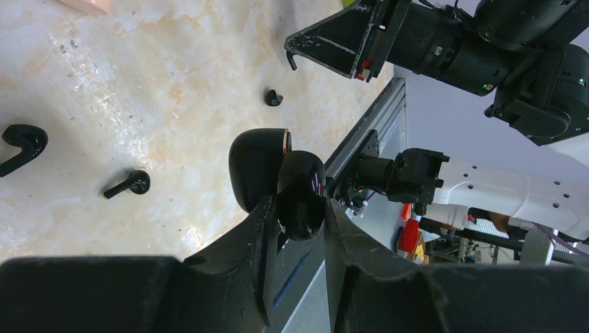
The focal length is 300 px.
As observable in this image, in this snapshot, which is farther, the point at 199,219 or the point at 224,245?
the point at 199,219

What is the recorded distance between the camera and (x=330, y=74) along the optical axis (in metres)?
0.444

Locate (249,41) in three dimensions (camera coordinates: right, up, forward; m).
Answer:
(-0.050, 0.125, 0.300)

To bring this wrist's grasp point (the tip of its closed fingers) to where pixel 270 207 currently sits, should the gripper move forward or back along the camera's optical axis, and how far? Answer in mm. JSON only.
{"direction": "back", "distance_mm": 20}

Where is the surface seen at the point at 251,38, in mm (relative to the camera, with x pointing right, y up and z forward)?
(-49, 129, 302)

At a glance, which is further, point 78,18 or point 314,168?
point 78,18

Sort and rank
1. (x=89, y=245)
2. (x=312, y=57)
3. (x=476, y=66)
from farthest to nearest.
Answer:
(x=312, y=57), (x=476, y=66), (x=89, y=245)

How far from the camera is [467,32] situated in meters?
0.268

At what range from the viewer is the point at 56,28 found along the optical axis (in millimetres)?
173

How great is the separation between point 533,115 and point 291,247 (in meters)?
0.318

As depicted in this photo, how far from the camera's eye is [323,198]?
0.137 meters

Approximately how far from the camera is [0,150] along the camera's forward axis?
6.37 inches

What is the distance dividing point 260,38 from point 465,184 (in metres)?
0.354

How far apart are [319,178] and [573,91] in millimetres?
261

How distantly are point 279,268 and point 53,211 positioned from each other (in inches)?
11.13

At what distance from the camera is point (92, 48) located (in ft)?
0.622

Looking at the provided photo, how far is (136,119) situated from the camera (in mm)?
220

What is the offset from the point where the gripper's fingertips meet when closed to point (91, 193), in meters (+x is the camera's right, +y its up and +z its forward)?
(-0.142, 0.001, 0.054)

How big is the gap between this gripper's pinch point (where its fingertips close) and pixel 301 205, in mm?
19

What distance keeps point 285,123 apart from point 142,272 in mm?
345

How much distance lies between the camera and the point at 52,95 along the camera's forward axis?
6.95 inches

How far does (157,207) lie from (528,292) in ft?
0.844

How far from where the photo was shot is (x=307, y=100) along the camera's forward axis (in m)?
0.405

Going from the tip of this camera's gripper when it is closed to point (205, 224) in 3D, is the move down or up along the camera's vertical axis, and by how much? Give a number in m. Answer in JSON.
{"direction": "down", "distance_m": 0.037}

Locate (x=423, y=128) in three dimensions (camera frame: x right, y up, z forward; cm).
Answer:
(33.2, 10.2, 80.3)

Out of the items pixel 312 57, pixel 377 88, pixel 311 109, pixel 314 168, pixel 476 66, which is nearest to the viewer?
pixel 314 168

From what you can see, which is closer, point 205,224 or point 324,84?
point 205,224
